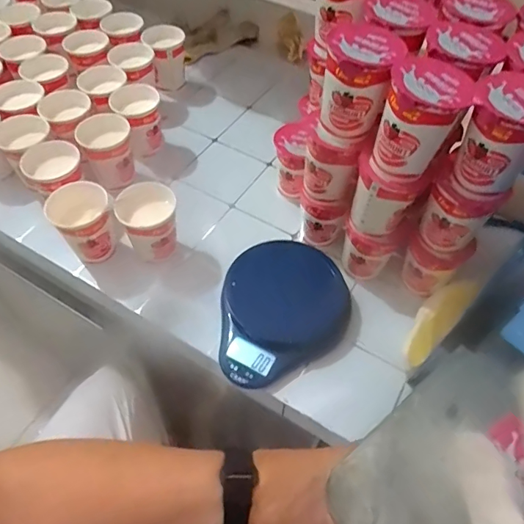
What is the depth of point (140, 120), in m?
0.63
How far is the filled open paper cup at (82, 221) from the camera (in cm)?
54.6
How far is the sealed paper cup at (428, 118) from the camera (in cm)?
39.9
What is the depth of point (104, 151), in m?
0.58
